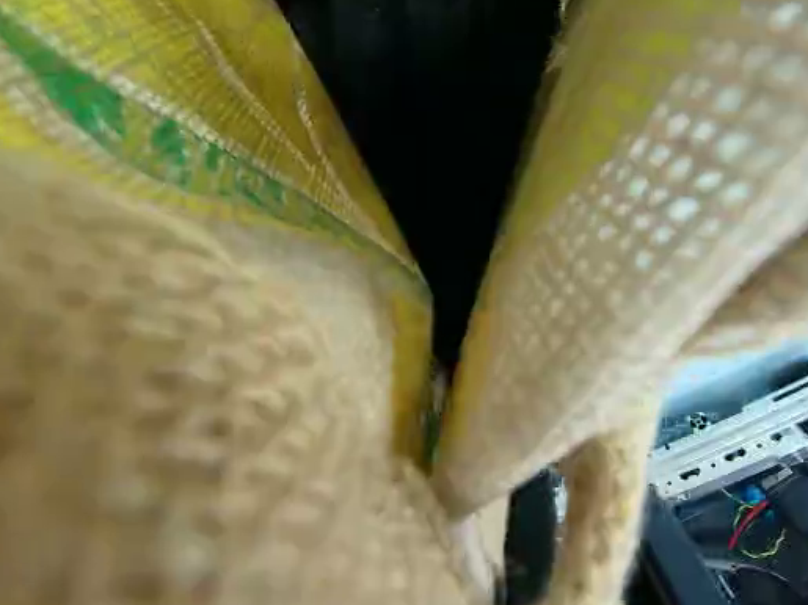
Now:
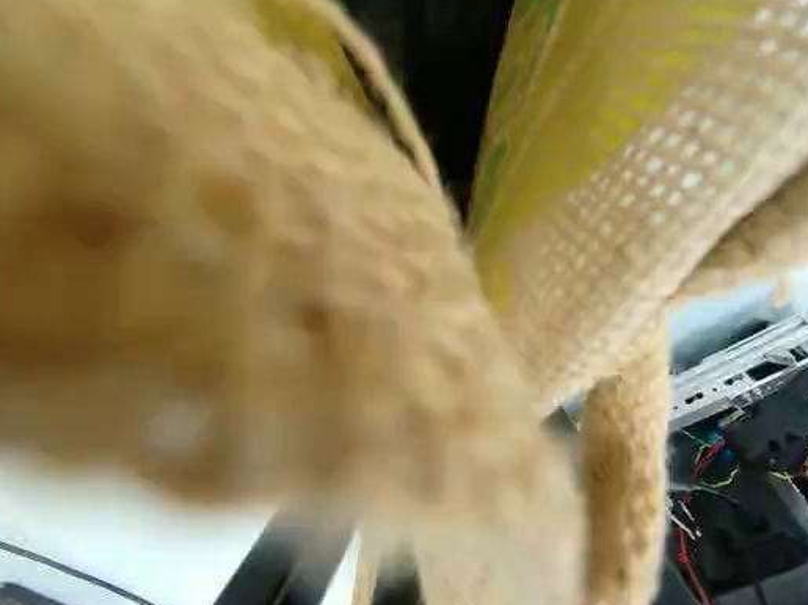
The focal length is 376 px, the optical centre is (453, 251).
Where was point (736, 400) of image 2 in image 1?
[785, 459]
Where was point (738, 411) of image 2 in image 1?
[785, 470]
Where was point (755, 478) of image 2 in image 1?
[805, 549]
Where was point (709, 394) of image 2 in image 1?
[753, 450]
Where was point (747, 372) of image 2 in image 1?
[797, 426]
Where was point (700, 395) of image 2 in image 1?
[742, 452]
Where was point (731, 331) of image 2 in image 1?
[775, 370]
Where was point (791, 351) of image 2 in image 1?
out of view
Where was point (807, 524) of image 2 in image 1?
out of view
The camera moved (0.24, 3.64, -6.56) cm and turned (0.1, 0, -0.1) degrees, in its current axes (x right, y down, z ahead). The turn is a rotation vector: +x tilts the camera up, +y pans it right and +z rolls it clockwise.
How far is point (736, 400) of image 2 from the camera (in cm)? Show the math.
Same point in image 1: (785, 459)
Lens distortion: too large to triangulate
Depth ≈ 43.8 cm
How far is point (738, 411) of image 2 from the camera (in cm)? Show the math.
Same point in image 1: (785, 470)
Lens distortion: too large to triangulate
Depth ≈ 44.1 cm
